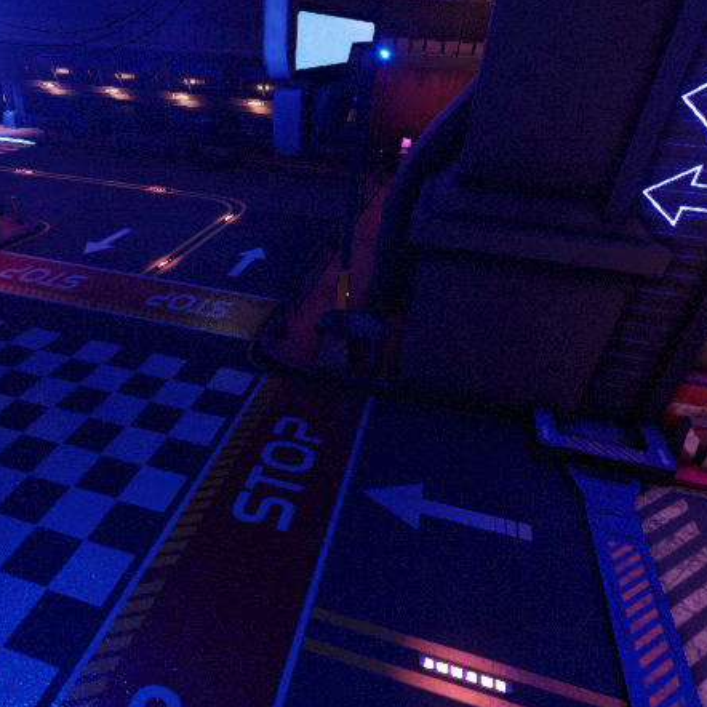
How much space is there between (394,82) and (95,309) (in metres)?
23.5

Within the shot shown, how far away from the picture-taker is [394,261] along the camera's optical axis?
14686 millimetres

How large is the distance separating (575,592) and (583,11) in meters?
8.99

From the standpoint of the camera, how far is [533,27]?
29.2 ft

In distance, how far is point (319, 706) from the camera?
618 cm

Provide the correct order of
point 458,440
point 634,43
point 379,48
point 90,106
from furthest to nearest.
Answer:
1. point 90,106
2. point 379,48
3. point 458,440
4. point 634,43

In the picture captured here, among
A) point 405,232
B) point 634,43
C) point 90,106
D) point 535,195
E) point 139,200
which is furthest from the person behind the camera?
point 90,106

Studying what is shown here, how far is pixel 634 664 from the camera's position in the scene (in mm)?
7260

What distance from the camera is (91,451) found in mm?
9320

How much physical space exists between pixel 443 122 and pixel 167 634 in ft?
39.8

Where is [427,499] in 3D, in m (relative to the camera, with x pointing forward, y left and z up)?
(9.45, -1.30, -2.69)

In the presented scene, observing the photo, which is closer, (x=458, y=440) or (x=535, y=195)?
(x=535, y=195)

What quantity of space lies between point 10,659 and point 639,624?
8740 mm

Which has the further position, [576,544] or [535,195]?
[535,195]

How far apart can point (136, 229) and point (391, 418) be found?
14.4 m

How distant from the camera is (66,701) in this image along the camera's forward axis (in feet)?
18.7

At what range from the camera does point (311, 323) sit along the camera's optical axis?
14338mm

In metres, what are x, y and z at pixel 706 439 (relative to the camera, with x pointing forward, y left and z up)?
(10.83, -6.77, -1.71)

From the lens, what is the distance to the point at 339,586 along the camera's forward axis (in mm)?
7659

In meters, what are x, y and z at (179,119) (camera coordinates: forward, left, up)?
(34.19, 11.89, 15.79)

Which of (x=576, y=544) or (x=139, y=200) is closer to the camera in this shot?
(x=576, y=544)

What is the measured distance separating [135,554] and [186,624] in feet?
4.95

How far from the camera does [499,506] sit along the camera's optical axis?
31.4ft
